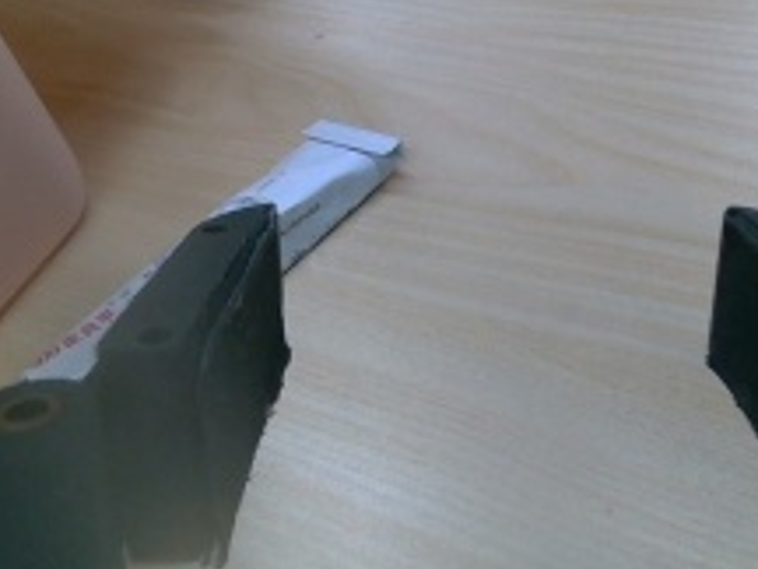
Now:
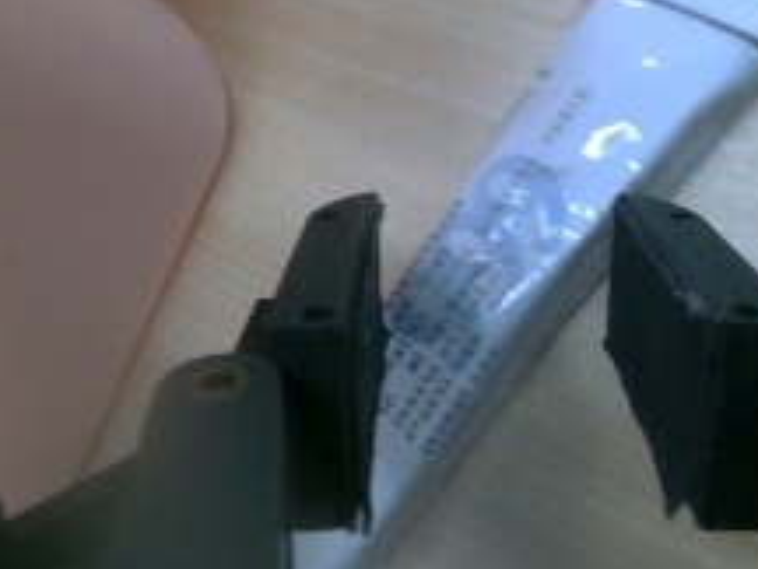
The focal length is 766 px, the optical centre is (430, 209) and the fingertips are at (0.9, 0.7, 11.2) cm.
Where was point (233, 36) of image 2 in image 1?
[97, 175]
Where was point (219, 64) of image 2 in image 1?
[85, 177]
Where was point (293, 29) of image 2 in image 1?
[133, 172]
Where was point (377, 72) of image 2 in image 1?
[177, 187]
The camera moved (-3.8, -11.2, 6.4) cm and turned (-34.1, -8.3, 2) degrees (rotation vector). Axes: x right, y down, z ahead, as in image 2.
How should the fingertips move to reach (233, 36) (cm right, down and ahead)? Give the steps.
Match in image 1: (97, 175)
Lens distortion: small
Without the rotation = (97, 175) rotated by (34.1, 8.3, -2) degrees = (155, -329)
Shift in y = -329 - 36 = -365 px
Pixels from centre = -329 - 209 = -538 px
Depth = (focal length · move down - pixels from centre · move ahead) / shift = (766 · (-11.2) - (-538) · 6.4) / (-365) = (-8579.2 - (-3443.2)) / (-365) = -5136 / (-365) = 14.1 cm
Right of the camera = (x - centre x) · depth / focal length = (233 - 430) · 14.1 / 766 = -3.6 cm
Down from the camera = (y - centre y) · depth / focal length = (36 - 209) · 14.1 / 766 = -3.2 cm
From the fingertips = (right, down, depth) - fingertips = (-3.6, -3.2, 14.1) - (0.9, 0.7, 11.2) = (-4.5, -3.9, 2.9) cm
Is that point where the fingertips would close? no
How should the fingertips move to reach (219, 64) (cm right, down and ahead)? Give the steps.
Match in image 1: (85, 177)
Lens distortion: small
Without the rotation = (85, 177) rotated by (34.1, 8.3, -2) degrees = (143, -325)
Shift in y = -325 - 64 = -389 px
Pixels from centre = -325 - 209 = -534 px
Depth = (focal length · move down - pixels from centre · move ahead) / shift = (766 · (-11.2) - (-534) · 6.4) / (-389) = (-8579.2 - (-3417.6)) / (-389) = -5161.6 / (-389) = 13.3 cm
Right of the camera = (x - centre x) · depth / focal length = (219 - 430) · 13.3 / 766 = -3.7 cm
Down from the camera = (y - centre y) · depth / focal length = (64 - 209) · 13.3 / 766 = -2.5 cm
From the fingertips = (right, down, depth) - fingertips = (-3.7, -2.5, 13.3) - (0.9, 0.7, 11.2) = (-4.6, -3.2, 2.1) cm
Is that point where the fingertips would close? no
